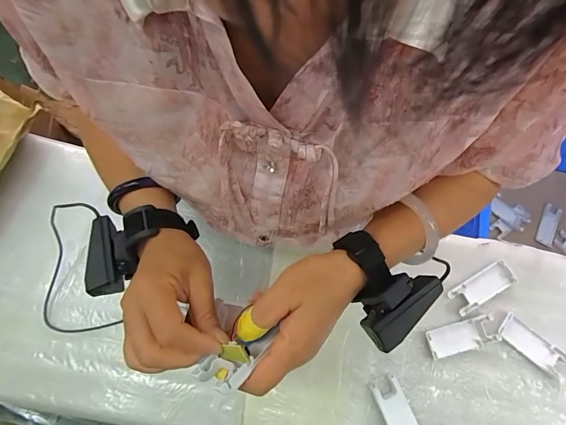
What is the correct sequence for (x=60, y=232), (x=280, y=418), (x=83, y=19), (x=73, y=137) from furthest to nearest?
1. (x=73, y=137)
2. (x=60, y=232)
3. (x=280, y=418)
4. (x=83, y=19)

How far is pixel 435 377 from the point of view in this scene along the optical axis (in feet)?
1.624

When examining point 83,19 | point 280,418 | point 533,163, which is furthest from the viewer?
point 280,418

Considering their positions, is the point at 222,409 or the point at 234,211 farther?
the point at 222,409

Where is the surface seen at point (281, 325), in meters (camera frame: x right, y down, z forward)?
(0.000, 0.083, 0.266)

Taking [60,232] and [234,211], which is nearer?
[234,211]

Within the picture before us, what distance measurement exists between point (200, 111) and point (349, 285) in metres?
0.175

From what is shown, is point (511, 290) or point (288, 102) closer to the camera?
point (288, 102)

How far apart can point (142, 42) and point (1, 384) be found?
49.4 centimetres

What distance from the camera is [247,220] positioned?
0.339 m

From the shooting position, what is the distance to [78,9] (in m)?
0.218

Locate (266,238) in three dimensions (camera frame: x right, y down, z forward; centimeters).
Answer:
(-1.6, 2.6, 37.0)

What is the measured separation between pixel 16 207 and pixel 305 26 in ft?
1.932

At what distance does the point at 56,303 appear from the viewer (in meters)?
0.532

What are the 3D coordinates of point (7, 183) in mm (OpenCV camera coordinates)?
(-423, -45, 579)

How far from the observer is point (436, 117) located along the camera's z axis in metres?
0.224

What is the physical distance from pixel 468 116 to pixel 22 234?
0.633m

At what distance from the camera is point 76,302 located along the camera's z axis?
53.7cm

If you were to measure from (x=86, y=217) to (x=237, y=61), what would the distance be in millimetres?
465

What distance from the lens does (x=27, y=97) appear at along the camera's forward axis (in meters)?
1.037

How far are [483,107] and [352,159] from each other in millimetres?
92

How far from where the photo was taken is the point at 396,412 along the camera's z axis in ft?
1.544

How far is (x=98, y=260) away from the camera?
33.8 cm
